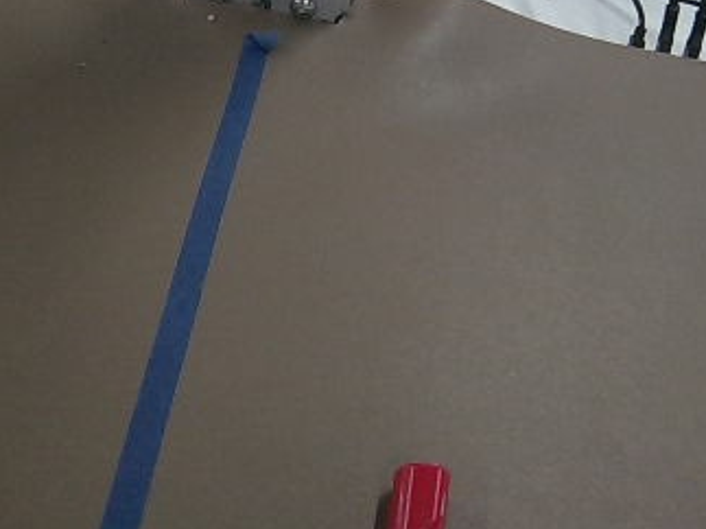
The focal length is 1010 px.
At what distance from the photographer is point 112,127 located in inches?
14.33

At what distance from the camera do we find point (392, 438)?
0.306 m

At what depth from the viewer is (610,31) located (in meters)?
0.607

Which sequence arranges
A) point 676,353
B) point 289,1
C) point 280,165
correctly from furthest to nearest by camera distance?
point 289,1
point 280,165
point 676,353

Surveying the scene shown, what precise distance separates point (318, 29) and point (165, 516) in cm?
20.5

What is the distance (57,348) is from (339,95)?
14.5 centimetres

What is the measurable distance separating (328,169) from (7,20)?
13.7 cm

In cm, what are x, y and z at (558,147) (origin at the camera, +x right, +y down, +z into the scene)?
(8.0, -4.6, 39.0)

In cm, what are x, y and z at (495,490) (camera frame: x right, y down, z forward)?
(4.2, 6.6, 30.0)

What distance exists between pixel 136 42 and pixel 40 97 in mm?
45

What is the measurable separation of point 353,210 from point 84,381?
10.8 cm

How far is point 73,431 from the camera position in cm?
29.5

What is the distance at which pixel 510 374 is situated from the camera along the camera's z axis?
32.5 centimetres

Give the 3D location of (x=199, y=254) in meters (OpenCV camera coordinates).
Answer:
(-0.050, -0.003, 0.337)

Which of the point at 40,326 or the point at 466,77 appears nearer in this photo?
the point at 40,326

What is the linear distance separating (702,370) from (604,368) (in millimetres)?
35

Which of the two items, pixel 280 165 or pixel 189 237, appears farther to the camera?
pixel 280 165

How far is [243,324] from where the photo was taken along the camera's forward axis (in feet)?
1.059

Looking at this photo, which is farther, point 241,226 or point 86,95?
point 86,95

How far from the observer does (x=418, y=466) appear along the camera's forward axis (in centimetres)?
29.2

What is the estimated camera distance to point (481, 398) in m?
0.318

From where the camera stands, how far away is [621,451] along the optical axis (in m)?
0.313

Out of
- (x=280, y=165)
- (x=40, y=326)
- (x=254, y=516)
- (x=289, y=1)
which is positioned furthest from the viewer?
(x=289, y=1)
